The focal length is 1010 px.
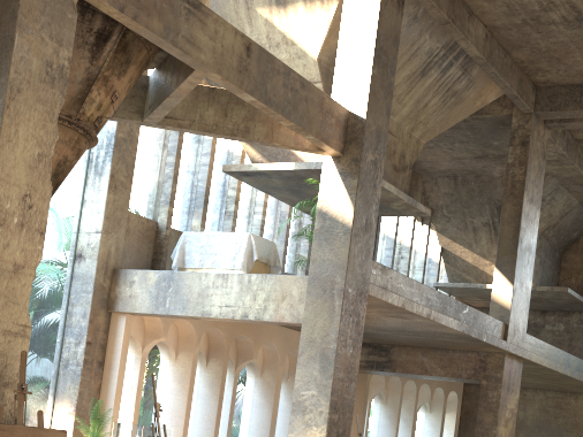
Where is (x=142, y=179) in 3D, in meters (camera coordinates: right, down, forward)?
(-5.34, -1.34, 36.84)

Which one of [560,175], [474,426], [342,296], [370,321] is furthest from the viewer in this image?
[474,426]

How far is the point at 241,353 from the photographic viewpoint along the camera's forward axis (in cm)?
1989

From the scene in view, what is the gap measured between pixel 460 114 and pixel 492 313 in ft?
13.3

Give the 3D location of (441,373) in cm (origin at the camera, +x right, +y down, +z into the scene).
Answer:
(311, 319, 2071)

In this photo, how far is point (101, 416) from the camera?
15.6 metres

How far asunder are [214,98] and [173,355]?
5754 mm

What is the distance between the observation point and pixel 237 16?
17.5m

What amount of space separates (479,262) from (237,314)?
13.8 m

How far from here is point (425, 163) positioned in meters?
25.8

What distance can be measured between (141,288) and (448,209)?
41.9ft

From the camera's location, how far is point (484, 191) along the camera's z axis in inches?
1038

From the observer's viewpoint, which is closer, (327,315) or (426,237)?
(327,315)

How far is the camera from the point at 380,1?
14.9 metres

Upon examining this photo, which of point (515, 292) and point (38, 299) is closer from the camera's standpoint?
point (515, 292)

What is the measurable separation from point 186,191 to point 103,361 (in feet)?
136

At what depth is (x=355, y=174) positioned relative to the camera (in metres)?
14.4

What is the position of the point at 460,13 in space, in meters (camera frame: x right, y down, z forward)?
(2.85, -3.43, 17.76)

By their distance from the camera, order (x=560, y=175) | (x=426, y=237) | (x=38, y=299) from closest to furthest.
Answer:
(x=560, y=175) → (x=426, y=237) → (x=38, y=299)

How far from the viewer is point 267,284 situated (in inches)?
596

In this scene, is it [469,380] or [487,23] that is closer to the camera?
[487,23]

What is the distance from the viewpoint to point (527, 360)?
21.0m

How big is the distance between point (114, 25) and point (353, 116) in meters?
4.22
